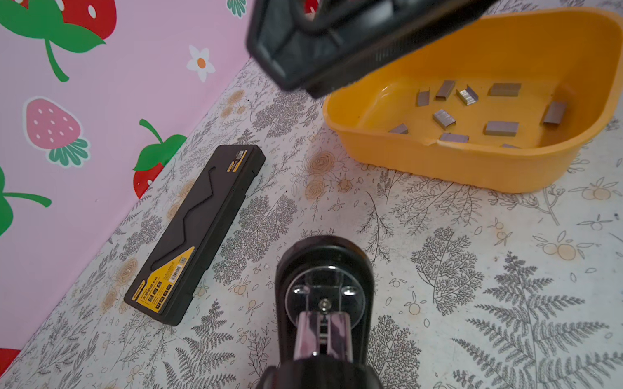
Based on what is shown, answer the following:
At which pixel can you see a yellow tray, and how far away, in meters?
(450, 163), 0.244 meters

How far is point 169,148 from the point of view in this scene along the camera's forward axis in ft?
1.935

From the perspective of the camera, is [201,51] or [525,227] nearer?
[525,227]

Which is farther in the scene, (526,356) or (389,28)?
(526,356)

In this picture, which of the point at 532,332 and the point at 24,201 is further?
the point at 24,201

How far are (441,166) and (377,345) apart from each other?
16.0 cm

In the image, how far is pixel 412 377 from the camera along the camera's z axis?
7.83 inches

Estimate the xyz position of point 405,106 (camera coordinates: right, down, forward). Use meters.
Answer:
(0.121, -0.104, 0.364)

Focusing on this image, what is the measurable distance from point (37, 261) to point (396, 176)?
0.567 metres

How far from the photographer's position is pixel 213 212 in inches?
14.59

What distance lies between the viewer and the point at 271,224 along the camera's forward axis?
0.348m

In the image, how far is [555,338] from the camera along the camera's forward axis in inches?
7.04

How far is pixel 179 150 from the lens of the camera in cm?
55.8

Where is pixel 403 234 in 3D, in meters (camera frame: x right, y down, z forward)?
(0.091, 0.038, 0.268)

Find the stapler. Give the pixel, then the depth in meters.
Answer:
(324, 300), 0.092 meters

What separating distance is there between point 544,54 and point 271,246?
339 mm

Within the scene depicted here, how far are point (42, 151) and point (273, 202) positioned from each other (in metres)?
0.377

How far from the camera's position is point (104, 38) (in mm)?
491

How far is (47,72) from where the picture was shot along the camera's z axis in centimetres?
44.4
